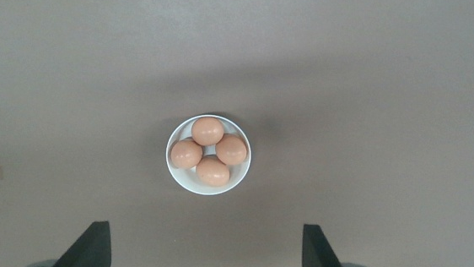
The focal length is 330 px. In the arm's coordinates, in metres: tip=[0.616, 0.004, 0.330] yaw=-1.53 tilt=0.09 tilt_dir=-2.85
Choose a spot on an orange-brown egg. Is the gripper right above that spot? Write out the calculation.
Orange-brown egg: at (207, 129)
Where the gripper would land: (217, 107)
Error right in the image ≈ -0.013 m
Error up in the image ≈ -0.022 m
Image right, in the arm's axes = (cos(yaw), sin(yaw)) = (cos(-1.53), sin(-1.53)) = (0.041, -0.999)
Image up, in the arm's axes = (-sin(yaw), cos(yaw)) = (0.999, 0.041)
Move = error right × image right + error up × image up = -0.013 × (0.041, -0.999) + (-0.022) × (0.999, 0.041) = (-0.023, 0.012) m
Target = tip + move = (0.616, 0.004) + (-0.023, 0.012) = (0.593, 0.016) m
Distance to move = √((-0.023)² + 0.012²) = 0.026 m
Lined up (within 0.02 m)? 0.026 ≥ 0.02, so no
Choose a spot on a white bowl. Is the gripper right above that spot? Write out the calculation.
White bowl: at (187, 177)
Where the gripper would land: (217, 107)
Error right in the image ≈ -0.044 m
Error up in the image ≈ -0.097 m
Image right, in the arm's axes = (cos(yaw), sin(yaw)) = (cos(-1.53), sin(-1.53)) = (0.041, -0.999)
Image up, in the arm's axes = (-sin(yaw), cos(yaw)) = (0.999, 0.041)
Move = error right × image right + error up × image up = -0.044 × (0.041, -0.999) + (-0.097) × (0.999, 0.041) = (-0.099, 0.040) m
Target = tip + move = (0.616, 0.004) + (-0.099, 0.040) = (0.517, 0.044) m
Distance to move = √((-0.099)² + 0.040²) = 0.107 m
Lined up (within 0.02 m)? 0.107 ≥ 0.02, so no
